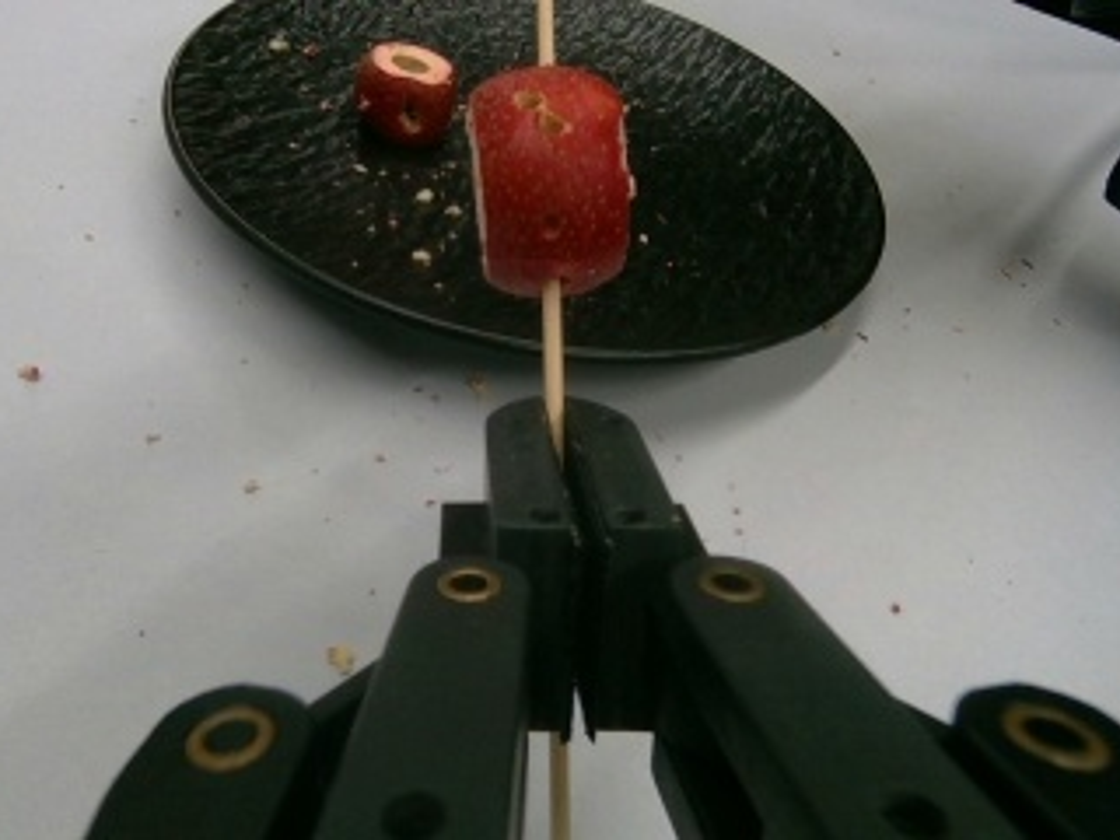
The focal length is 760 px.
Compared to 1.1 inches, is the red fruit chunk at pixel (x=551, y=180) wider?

No.

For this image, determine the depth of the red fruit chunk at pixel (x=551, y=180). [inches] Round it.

3 inches.

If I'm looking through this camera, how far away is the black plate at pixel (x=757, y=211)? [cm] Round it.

Looks like 22 centimeters.

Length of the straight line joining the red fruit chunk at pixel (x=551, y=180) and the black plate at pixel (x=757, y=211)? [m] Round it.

Straight line: 0.17 meters.

